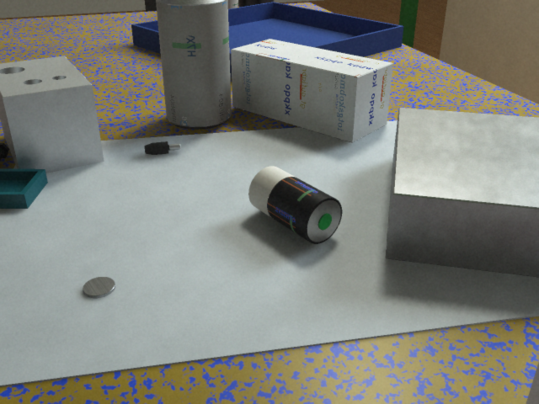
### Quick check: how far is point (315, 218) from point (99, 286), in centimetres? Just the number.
13.7

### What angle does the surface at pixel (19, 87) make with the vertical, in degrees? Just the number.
88

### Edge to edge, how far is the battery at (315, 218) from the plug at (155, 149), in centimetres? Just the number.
12.5

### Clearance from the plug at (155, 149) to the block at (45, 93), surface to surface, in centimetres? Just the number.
3.5

